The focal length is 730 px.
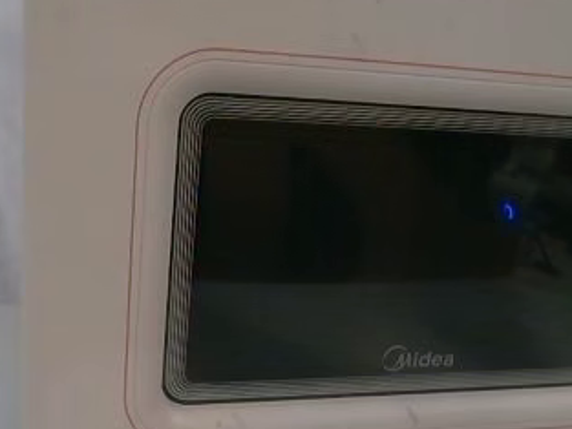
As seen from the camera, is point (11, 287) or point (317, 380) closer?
point (317, 380)

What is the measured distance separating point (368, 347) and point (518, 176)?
0.315 feet

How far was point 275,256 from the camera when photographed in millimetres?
287

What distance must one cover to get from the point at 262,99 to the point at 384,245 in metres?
0.08

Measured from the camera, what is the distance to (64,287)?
10.08 inches

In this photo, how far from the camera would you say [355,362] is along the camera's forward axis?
317mm

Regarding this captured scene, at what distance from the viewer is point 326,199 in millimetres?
286

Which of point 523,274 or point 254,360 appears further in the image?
point 523,274

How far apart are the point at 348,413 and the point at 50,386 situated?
129mm

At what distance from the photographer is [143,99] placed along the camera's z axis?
243 mm

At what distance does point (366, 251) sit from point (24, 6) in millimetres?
160

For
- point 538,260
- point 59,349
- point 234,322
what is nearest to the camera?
point 59,349

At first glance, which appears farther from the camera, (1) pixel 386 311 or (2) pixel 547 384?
(2) pixel 547 384

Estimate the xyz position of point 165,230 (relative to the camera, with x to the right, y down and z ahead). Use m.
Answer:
(-0.044, 0.006, 0.263)

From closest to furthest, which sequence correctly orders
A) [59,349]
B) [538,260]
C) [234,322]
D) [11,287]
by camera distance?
[59,349], [234,322], [538,260], [11,287]

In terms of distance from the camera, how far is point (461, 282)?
1.051ft

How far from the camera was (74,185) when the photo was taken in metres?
0.24

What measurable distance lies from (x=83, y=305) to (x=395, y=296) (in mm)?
131

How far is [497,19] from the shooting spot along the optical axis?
10.86 inches

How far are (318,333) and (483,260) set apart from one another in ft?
0.26

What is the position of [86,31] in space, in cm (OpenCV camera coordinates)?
(-6.4, -5.9, 23.1)

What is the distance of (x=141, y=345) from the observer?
0.27 metres

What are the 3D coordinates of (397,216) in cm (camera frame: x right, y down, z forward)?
(4.5, 0.1, 29.9)
